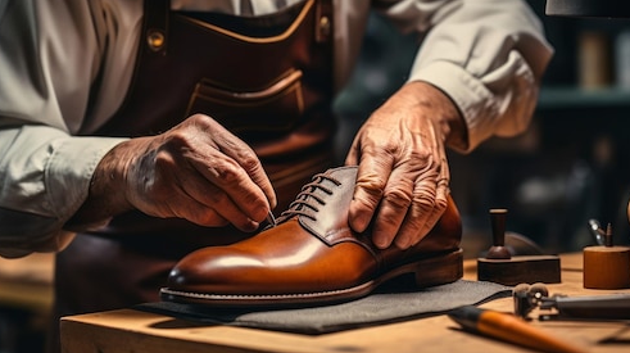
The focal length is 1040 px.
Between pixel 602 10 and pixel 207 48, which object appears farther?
pixel 207 48

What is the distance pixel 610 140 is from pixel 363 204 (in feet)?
8.46

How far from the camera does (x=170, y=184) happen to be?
1.20 metres

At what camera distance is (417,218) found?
1.23 metres

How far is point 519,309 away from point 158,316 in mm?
388

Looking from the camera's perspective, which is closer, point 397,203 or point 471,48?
point 397,203

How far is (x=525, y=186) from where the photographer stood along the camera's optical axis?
3681mm

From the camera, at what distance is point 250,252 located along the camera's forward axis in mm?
1115

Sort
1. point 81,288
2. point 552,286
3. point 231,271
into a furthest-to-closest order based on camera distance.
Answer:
point 81,288, point 552,286, point 231,271

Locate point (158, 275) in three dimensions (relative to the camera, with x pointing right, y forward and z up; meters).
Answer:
(-0.22, 1.48, -0.14)

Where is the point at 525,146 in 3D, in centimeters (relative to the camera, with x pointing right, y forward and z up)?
(75, 368, 10)

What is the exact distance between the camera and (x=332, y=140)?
1785 mm

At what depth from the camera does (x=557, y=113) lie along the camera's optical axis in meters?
3.77

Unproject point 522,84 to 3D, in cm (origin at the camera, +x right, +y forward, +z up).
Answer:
(34, 171, 15)

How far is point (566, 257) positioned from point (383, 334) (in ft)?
2.41

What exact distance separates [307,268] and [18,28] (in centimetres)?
66

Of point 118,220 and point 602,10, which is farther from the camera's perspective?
point 118,220

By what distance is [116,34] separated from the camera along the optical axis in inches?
60.6

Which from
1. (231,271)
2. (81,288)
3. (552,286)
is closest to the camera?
(231,271)

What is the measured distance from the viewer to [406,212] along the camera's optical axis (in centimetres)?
123

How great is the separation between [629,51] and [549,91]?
0.99 ft

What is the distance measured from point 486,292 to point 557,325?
0.20 meters

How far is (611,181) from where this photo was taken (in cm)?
342
